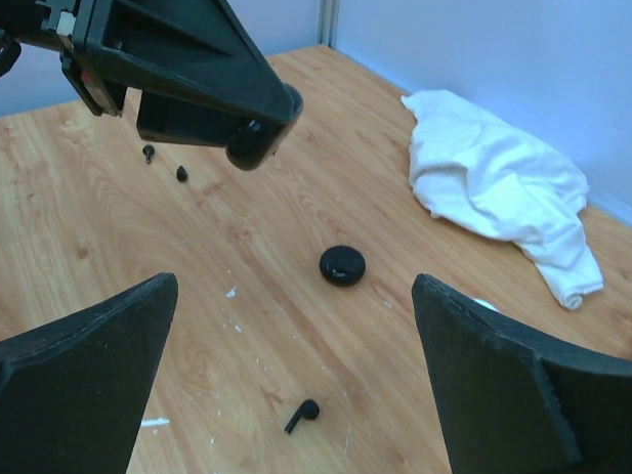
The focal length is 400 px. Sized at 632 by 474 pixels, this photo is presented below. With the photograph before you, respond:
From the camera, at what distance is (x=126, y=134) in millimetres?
585

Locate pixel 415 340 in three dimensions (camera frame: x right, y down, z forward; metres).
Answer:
(0.095, 0.099, 0.385)

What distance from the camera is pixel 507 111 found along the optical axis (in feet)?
2.064

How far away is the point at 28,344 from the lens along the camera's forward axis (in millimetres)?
81

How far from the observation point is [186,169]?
21.19 inches

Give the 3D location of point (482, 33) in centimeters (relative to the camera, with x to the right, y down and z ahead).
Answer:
(25.8, -31.4, 60.8)

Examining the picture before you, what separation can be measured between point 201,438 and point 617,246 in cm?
52.0

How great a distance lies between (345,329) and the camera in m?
0.388

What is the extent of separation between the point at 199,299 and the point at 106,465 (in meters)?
0.305

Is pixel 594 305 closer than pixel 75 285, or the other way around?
pixel 75 285

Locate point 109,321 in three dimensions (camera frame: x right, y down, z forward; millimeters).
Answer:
(-53, 22, 100)

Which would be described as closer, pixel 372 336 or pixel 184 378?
pixel 184 378

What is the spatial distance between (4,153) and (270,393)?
0.501 m

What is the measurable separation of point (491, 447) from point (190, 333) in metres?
0.327

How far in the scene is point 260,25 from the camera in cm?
78.7

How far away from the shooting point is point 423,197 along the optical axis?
1.654ft

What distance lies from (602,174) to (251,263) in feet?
1.641

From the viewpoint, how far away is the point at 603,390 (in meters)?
0.056

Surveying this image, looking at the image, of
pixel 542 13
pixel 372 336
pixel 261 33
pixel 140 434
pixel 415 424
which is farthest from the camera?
pixel 261 33

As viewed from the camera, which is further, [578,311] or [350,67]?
[350,67]

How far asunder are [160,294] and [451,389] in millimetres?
97

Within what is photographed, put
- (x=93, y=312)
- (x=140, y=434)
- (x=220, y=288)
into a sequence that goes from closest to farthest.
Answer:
(x=93, y=312) → (x=140, y=434) → (x=220, y=288)

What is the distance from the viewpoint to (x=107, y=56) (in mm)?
142
